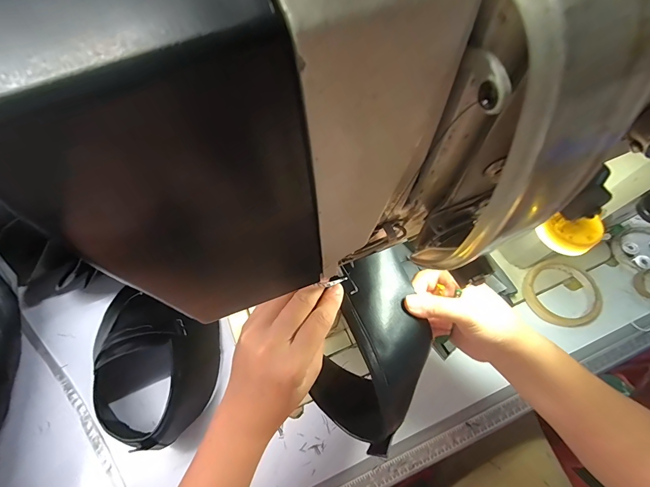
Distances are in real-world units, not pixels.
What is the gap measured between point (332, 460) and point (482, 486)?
9.92 inches

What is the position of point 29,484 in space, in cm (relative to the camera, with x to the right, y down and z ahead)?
(-34.5, 28.2, 39.1)

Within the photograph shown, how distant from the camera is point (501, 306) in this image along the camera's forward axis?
0.29m

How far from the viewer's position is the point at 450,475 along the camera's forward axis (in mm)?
501

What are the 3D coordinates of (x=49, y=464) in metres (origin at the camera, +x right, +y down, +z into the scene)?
(-0.331, 0.266, 0.403)

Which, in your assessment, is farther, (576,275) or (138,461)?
(576,275)

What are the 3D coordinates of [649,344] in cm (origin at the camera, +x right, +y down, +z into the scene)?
(42.1, 13.1, 43.5)

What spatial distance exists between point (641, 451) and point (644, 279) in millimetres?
253

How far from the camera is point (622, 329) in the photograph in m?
0.43

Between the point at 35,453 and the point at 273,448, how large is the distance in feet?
0.96

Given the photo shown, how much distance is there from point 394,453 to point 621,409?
22.6 centimetres

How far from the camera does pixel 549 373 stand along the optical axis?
0.28 m

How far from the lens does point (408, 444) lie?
15.50 inches

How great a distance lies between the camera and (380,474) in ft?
1.26

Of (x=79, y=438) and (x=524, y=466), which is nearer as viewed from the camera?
(x=79, y=438)

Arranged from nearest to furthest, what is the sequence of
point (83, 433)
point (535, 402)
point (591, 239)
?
point (591, 239) < point (535, 402) < point (83, 433)

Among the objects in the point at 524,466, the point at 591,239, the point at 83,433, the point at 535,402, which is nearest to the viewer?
the point at 591,239

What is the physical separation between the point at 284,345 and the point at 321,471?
237mm

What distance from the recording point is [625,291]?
1.482 feet

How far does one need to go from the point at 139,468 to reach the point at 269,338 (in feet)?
1.05

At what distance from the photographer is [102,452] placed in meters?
0.41

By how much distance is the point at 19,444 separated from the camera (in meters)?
0.41
